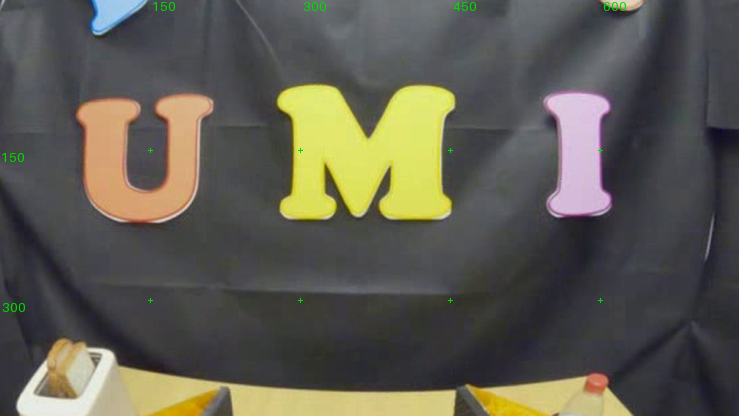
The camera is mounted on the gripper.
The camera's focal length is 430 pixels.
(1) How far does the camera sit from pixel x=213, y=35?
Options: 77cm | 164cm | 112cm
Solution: 77cm
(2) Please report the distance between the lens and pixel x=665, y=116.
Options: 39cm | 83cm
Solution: 83cm
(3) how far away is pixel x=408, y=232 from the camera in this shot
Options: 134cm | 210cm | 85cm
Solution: 85cm
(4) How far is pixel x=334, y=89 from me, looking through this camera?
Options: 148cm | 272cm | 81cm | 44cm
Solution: 81cm
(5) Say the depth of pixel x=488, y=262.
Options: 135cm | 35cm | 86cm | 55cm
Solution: 86cm
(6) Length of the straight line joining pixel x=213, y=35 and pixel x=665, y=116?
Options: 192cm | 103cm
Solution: 103cm
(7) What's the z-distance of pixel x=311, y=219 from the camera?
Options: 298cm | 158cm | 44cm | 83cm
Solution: 83cm
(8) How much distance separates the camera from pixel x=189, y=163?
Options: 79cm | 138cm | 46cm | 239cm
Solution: 79cm
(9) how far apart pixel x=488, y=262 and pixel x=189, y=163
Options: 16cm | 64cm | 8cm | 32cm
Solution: 64cm
